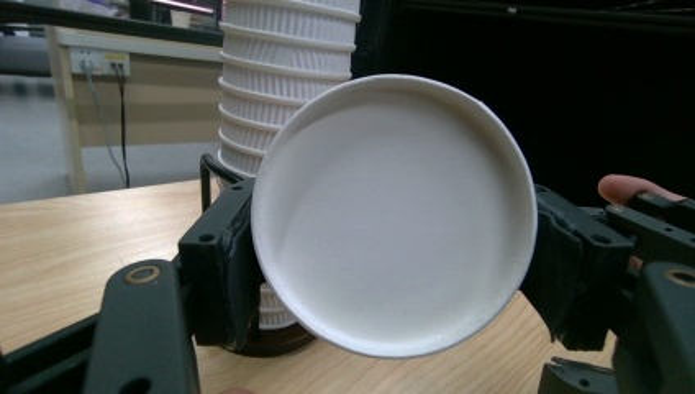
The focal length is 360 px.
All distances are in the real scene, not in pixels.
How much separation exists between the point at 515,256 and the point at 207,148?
257.5 cm

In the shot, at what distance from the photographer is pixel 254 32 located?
0.18 metres

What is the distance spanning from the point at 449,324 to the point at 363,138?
0.156 feet

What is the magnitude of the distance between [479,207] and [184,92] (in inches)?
62.15

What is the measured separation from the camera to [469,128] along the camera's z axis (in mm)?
83

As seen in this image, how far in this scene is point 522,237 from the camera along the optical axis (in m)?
0.08

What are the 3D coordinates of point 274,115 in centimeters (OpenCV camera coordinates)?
(-4.0, -4.4, 19.4)

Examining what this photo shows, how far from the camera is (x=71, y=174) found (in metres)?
1.39

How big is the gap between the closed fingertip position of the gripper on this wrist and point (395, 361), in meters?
0.19

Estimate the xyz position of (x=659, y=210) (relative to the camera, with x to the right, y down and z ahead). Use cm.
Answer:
(15.6, 0.7, 17.6)

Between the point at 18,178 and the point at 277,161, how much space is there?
2.16 meters

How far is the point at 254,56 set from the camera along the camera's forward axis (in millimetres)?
185

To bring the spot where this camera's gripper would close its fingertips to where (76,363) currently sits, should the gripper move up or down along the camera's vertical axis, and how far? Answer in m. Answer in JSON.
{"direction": "down", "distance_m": 0.021}

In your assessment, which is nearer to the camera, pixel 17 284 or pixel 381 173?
pixel 381 173

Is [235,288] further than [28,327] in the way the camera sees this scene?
No

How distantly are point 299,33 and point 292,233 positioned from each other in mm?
130

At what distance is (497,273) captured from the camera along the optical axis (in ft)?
0.27

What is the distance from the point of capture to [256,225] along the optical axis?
0.08m

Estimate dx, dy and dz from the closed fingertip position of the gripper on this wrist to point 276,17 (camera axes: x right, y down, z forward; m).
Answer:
(-0.045, -0.097, 0.063)

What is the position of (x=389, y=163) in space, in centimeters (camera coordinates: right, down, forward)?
(1.0, -0.8, 8.6)

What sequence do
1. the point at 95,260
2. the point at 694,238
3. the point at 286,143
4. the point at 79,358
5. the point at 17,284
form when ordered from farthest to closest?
the point at 95,260, the point at 17,284, the point at 694,238, the point at 286,143, the point at 79,358

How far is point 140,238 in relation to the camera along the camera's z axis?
345 millimetres

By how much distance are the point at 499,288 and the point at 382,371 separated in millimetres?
204

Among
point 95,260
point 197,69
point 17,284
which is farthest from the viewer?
point 197,69

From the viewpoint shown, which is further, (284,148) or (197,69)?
(197,69)

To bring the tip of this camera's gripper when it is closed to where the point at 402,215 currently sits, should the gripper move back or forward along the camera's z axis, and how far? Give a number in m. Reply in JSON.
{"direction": "back", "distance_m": 0.028}

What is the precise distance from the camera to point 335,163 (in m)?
0.09
